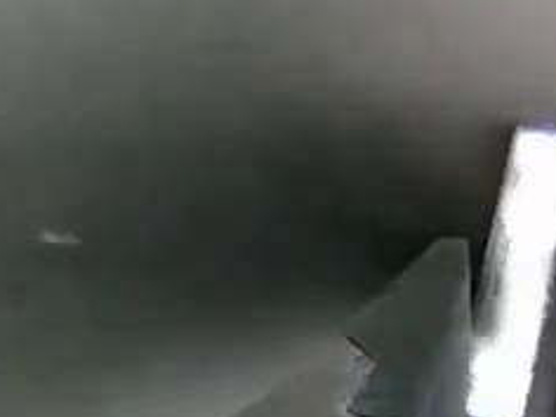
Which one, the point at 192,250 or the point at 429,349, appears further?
the point at 192,250

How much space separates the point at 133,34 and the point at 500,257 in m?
0.06

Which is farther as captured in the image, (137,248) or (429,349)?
(137,248)

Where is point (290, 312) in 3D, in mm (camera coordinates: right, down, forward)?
(2, 14, 107)

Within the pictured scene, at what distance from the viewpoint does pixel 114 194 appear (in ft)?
0.33

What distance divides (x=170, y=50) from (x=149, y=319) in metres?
0.04

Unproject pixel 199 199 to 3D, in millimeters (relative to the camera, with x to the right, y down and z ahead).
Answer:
(-9, -1, 103)

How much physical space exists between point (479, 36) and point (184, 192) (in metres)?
0.04

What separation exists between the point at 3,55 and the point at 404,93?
0.05m

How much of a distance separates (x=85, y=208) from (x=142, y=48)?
0.02 meters

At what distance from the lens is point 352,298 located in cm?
10.7

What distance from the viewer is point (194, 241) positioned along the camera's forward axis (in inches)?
4.08

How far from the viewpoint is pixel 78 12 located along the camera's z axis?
0.10m

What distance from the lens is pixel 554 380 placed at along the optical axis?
112 millimetres

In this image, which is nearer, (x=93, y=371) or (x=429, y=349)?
(x=429, y=349)

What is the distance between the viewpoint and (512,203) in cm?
10.2

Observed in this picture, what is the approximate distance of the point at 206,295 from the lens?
105mm

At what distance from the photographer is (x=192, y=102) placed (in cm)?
10.0

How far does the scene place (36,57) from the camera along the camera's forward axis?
9.8 cm

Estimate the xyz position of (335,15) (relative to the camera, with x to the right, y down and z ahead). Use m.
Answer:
(0.008, -0.025, 0.099)

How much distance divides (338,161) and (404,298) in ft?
0.08
